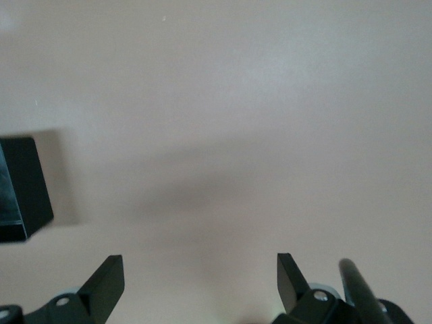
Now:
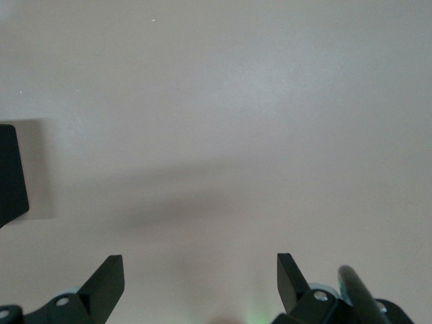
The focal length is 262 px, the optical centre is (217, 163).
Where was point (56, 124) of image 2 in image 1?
[73, 133]
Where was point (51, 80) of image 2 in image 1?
[65, 88]
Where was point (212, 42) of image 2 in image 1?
[226, 38]
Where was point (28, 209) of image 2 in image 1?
[52, 217]
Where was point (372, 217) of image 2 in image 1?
[403, 213]
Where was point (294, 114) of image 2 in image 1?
[317, 109]
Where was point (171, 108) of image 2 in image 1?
[187, 110]
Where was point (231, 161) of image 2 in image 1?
[252, 161]
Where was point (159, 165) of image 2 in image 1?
[178, 169]
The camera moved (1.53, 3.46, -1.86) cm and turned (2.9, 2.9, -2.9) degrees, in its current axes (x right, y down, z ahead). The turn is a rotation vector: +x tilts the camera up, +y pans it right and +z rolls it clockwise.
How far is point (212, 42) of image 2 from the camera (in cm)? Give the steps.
In image 1: (226, 38)
Lens distortion: small
Without the rotation = (226, 38) rotated by (-2.9, -2.9, 2.9) degrees = (219, 54)
Disparity in y = 54 - 42 = 12 px
Pixels from centre = 54 - 163 = -109 px
Depth = (focal length · move down - pixels from centre · move ahead) / disparity = (262 · 3.46 - (-109) · (-1.86)) / 12 = (906.52 - 202.74) / 12 = 703.78 / 12 = 58.6 cm
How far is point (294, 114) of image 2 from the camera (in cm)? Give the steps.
In image 1: (317, 109)
Lens distortion: small
Without the rotation = (317, 109) rotated by (-2.9, -2.9, 2.9) degrees = (303, 128)
Disparity in y = 128 - 114 = 14 px
Pixels from centre = 128 - 163 = -35 px
Depth = (focal length · move down - pixels from centre · move ahead) / disparity = (262 · 3.46 - (-35) · (-1.86)) / 14 = (906.52 - 65.1) / 14 = 841.42 / 14 = 60.1 cm
